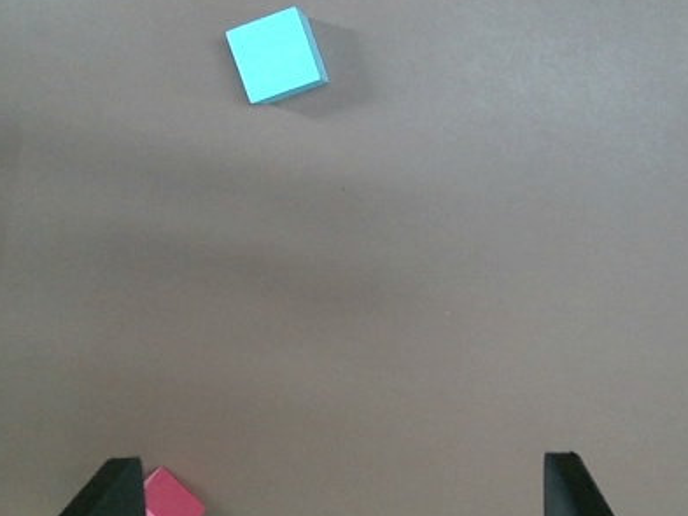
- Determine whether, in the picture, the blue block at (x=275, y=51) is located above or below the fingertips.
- above
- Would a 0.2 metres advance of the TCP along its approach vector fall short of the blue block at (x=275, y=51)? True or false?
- true
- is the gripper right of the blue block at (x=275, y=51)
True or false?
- true
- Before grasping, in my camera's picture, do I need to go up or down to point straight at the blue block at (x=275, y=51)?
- up
